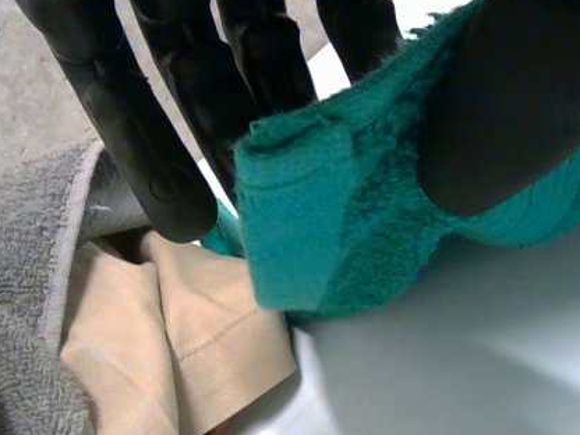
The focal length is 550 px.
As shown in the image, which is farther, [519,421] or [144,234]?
[144,234]

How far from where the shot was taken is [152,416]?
0.677 ft

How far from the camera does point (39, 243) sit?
24.3 cm

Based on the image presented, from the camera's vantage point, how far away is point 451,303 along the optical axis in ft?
0.75

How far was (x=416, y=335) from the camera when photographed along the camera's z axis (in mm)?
228

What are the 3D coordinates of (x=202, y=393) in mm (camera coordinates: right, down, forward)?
(-37, 76, 236)

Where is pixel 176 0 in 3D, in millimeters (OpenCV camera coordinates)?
(-26, -49, 127)

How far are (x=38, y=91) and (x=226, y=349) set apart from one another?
54.5 centimetres

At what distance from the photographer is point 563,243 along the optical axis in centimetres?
21.0

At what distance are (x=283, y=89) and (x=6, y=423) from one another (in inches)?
5.73

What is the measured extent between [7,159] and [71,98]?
104 mm

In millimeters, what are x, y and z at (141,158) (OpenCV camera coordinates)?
(-33, -13, 125)

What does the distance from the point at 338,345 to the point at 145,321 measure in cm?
8.7

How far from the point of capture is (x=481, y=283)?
0.735 ft

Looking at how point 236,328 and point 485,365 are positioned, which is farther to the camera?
point 236,328

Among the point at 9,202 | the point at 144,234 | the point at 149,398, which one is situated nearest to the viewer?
the point at 149,398

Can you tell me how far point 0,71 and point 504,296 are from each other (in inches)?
25.10

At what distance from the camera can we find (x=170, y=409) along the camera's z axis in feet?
0.69

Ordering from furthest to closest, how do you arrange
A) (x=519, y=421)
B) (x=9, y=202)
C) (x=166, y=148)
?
(x=9, y=202) > (x=519, y=421) > (x=166, y=148)

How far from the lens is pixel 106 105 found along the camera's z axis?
12.5cm

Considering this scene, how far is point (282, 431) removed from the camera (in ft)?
0.77

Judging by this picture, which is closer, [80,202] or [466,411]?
[466,411]

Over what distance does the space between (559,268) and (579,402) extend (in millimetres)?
58
